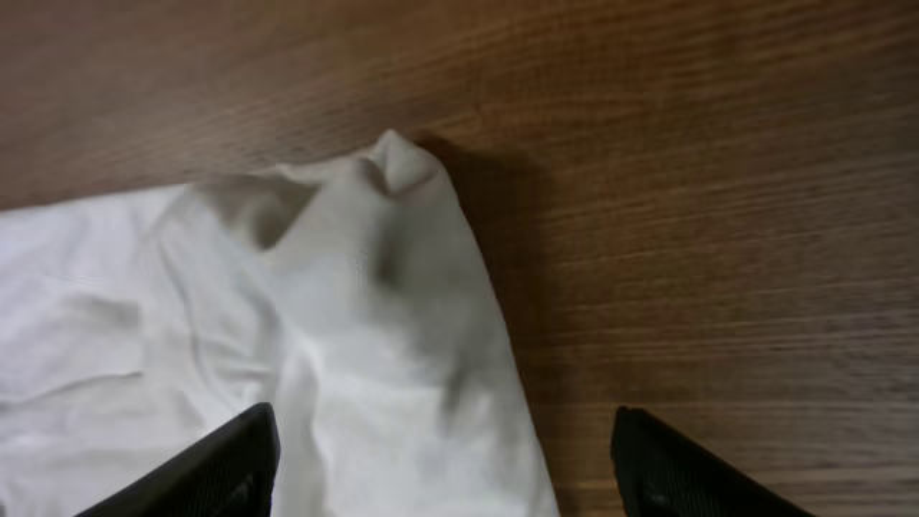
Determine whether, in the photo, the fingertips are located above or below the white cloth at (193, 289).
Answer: Below
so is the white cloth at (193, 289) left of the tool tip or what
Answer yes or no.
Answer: Yes
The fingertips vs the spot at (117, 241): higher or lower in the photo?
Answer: Lower
